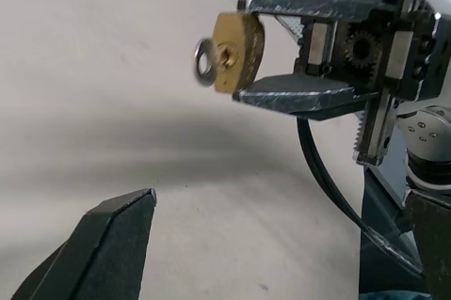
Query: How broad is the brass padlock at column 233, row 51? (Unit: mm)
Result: 23 mm.
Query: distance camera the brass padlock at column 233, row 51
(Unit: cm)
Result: 13.2 cm.
